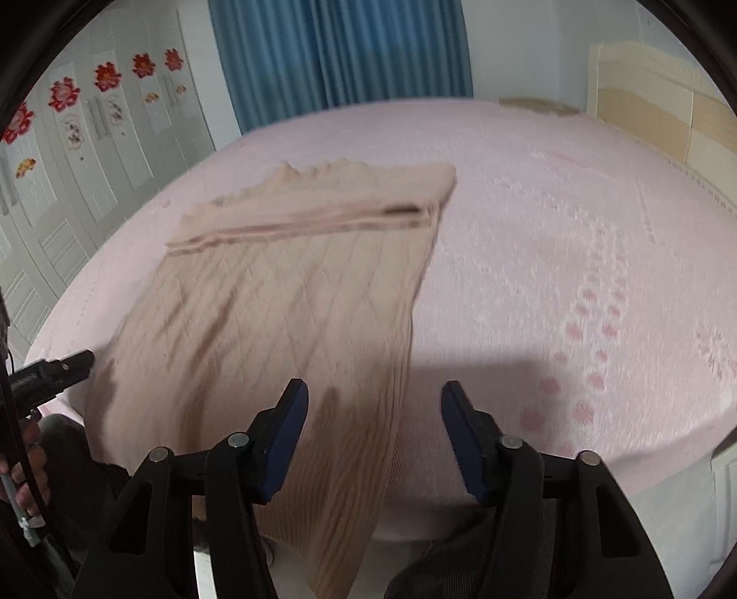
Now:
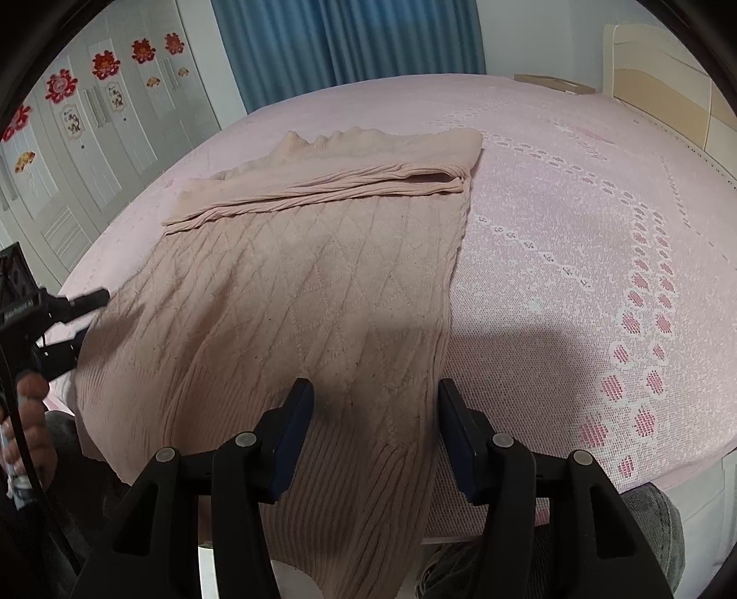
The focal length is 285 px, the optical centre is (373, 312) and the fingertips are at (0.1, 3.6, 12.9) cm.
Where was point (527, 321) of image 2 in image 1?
[475, 331]
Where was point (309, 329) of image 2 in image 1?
[298, 341]
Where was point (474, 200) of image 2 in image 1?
[441, 232]
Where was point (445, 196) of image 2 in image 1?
[415, 228]
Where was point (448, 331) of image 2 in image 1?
[408, 343]
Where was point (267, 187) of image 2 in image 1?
[262, 216]
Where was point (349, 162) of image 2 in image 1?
[335, 195]
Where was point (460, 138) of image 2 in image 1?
[433, 174]
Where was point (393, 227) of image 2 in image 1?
[369, 256]
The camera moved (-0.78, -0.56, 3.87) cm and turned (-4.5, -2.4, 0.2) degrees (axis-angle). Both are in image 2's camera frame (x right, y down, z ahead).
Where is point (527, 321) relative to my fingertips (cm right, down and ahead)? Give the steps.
Same point in image 1: (475, 331)
Lens distortion: too large to triangulate
Depth ≈ 13.6 cm
Right of the camera ≈ 8.2 cm
Down from the camera ≈ 0.5 cm
From the fingertips = (right, down, depth) − fingertips = (8.2, 0.5, 13.6) − (0.1, 3.6, 12.9) = (8.1, -3.1, 0.7) cm
Between the fingers? no
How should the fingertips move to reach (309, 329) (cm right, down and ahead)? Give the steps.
Same point in image 1: (298, 341)
Lens distortion: too large to triangulate
Depth ≈ 14.7 cm
Right of the camera = (x − centre x) × depth / focal length = (309 − 373) × 14.7 / 285 = -3.3 cm
Down from the camera = (y − centre y) × depth / focal length = (329 − 312) × 14.7 / 285 = 0.9 cm
From the fingertips = (right, down, depth) − fingertips = (-3.3, 0.9, 14.7) − (0.1, 3.6, 12.9) = (-3.4, -2.7, 1.8) cm
Between the fingers? no
